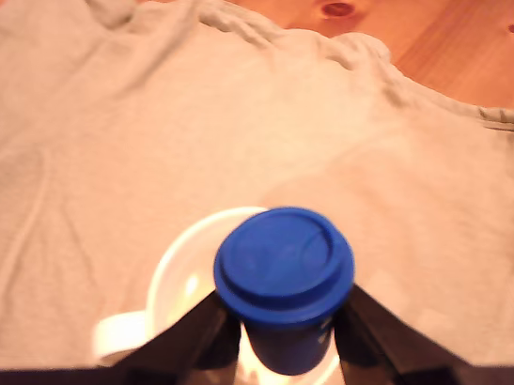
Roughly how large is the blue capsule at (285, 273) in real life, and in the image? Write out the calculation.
Real size ≈ 4.1 cm
Edge pixels: (250, 217), (330, 344)
Apparent size = √((330 - 250)² + (344 - 217)²) = 150 px
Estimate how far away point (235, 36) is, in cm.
33.1
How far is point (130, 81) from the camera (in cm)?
30.8
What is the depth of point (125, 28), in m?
0.329
